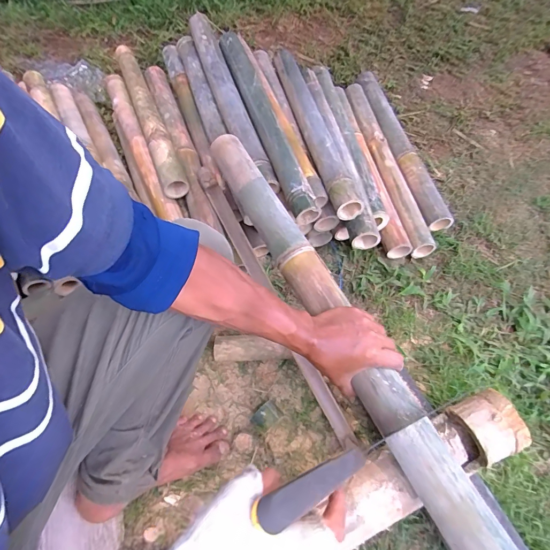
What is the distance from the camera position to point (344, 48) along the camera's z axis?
1.32 meters

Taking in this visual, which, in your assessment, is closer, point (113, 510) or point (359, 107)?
point (113, 510)

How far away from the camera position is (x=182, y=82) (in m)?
1.00

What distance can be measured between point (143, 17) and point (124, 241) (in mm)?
1461

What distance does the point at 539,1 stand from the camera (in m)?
1.53

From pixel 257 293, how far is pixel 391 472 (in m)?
0.32

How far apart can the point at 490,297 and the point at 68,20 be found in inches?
64.29

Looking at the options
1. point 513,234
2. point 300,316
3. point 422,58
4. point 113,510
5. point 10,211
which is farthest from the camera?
point 422,58

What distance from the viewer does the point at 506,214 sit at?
0.95 metres

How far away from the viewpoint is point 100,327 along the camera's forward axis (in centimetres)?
43.9

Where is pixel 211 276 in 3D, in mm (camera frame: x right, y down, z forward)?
(-69, 1, 393)

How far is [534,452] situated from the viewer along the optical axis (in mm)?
661

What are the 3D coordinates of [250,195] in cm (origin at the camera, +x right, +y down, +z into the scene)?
(-4.5, -14.6, 65.8)

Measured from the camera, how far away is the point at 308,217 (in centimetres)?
71.5

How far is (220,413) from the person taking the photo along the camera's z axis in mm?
697

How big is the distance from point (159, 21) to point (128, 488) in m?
1.52

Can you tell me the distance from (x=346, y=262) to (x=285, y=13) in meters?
1.15

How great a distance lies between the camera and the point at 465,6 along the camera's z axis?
149.5cm

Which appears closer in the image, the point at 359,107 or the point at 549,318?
the point at 549,318

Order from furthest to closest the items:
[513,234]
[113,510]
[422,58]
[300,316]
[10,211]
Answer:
[422,58] > [513,234] > [113,510] > [300,316] > [10,211]

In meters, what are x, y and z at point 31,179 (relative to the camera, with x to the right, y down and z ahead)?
(-0.152, -0.060, 0.225)

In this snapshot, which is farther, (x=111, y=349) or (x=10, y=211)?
(x=111, y=349)

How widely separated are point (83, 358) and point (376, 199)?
0.66m
